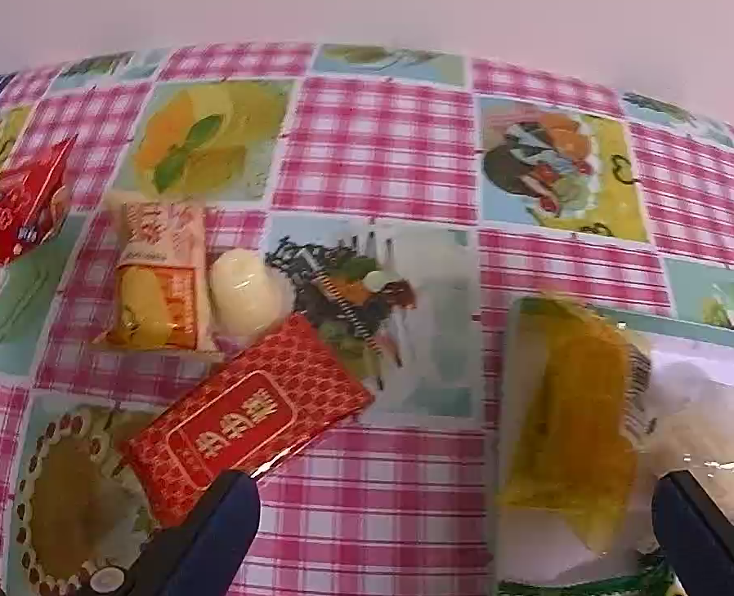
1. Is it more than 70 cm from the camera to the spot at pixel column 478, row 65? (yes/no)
No
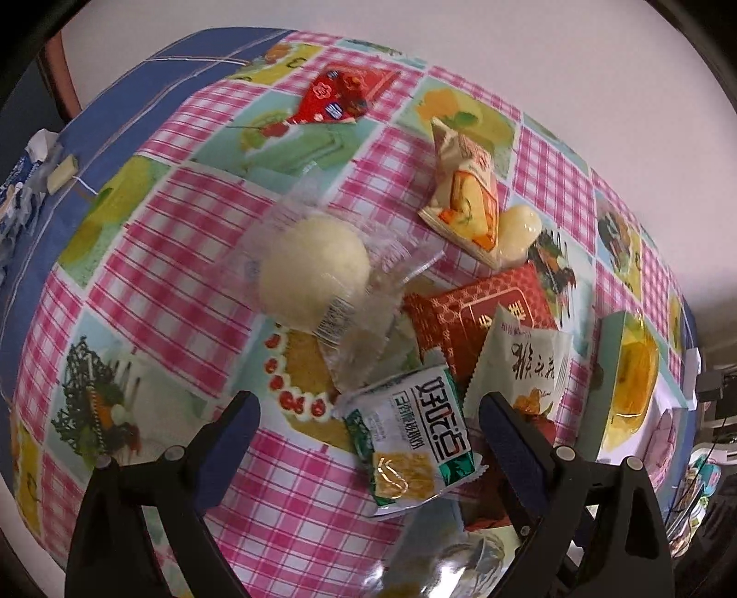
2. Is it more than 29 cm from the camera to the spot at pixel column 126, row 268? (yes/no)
No
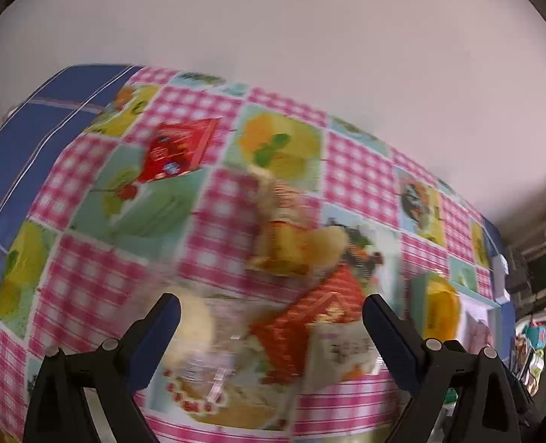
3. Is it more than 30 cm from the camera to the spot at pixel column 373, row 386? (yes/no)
No
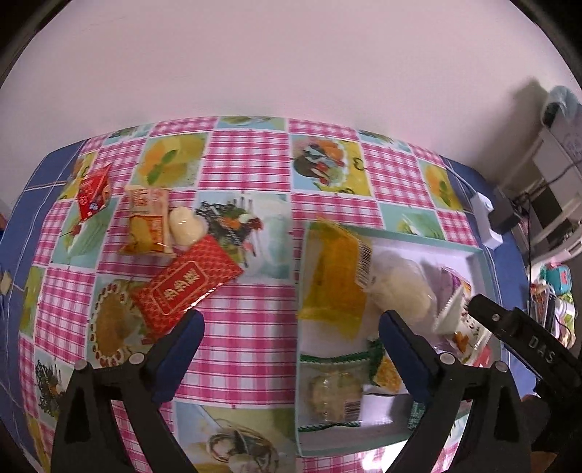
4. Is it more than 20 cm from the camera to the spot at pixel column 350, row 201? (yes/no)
Yes
